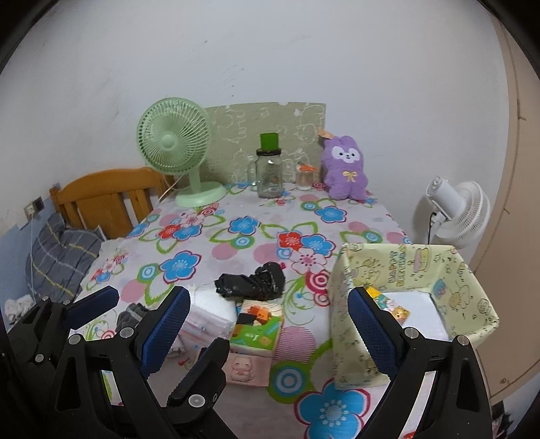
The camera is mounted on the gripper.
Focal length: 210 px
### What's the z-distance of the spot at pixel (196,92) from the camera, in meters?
about 0.558 meters

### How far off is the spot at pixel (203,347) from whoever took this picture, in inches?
about 9.0 inches

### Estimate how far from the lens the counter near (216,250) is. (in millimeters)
about 408 millimeters

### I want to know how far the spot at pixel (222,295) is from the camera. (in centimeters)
about 26.5 centimeters

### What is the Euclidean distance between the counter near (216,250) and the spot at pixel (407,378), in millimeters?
about 394 millimeters

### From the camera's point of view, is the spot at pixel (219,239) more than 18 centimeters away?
yes

